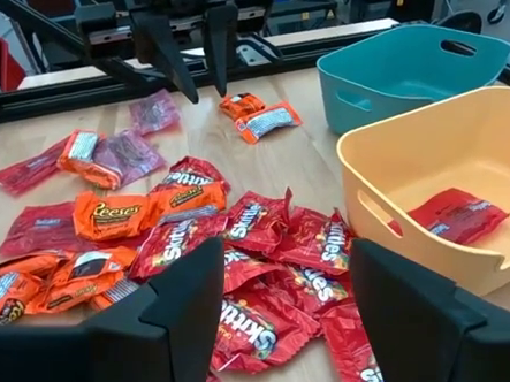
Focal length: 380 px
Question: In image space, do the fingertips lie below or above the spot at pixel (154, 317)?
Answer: above

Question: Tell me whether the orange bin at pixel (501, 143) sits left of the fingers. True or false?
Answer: false

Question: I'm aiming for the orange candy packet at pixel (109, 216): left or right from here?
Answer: left

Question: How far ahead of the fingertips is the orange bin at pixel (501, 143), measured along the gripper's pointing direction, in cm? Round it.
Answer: 25

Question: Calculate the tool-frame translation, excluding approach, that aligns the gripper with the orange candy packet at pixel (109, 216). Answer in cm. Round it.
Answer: left by 14 and down by 9

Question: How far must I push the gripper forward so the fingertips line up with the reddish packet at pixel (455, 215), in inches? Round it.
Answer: 7

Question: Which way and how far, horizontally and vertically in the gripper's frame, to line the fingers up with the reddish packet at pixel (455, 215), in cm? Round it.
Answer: right by 16 and down by 8

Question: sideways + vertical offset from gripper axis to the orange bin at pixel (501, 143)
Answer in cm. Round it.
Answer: right by 23 and down by 3

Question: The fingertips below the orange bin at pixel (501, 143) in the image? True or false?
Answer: true

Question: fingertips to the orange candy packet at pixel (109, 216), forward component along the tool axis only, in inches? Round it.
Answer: 8

